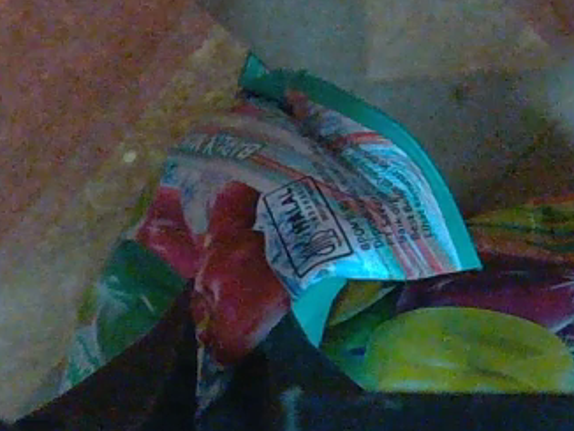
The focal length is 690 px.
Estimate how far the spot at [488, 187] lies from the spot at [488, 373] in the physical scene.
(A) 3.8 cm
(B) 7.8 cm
B

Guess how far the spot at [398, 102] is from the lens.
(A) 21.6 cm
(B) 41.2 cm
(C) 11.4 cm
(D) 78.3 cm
A

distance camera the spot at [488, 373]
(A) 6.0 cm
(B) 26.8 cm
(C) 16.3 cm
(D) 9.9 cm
C

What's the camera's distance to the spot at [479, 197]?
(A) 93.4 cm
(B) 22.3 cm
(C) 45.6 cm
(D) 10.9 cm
B

